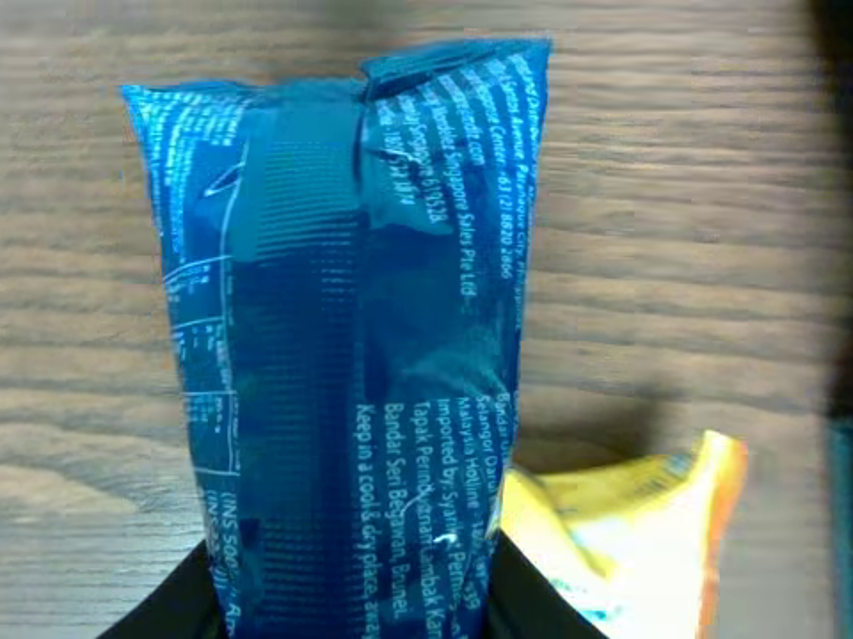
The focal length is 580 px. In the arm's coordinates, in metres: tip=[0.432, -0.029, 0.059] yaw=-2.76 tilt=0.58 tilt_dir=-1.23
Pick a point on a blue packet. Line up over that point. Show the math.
Blue packet: pixel (350, 355)
Where the gripper would land: (349, 524)
Error right in the picture ~ -0.002 m
Error up in the picture ~ 0.025 m
Picture right, in the arm's axes = (cos(yaw), sin(yaw)) = (cos(-2.76), sin(-2.76)) = (-0.928, -0.372)
Picture up, in the arm's axes = (-sin(yaw), cos(yaw)) = (0.372, -0.928)
Move = error right * picture right + error up * picture up = -0.002 * (-0.928, -0.372) + 0.025 * (0.372, -0.928) = (0.011, -0.022) m
Goal = tip + move = (0.432, -0.029) + (0.011, -0.022) = (0.443, -0.051) m
Length of the move = sqrt(0.011**2 + (-0.022)**2) = 0.025 m
Lined up before moving (within 0.02 m)? 0.025 >= 0.02, so no
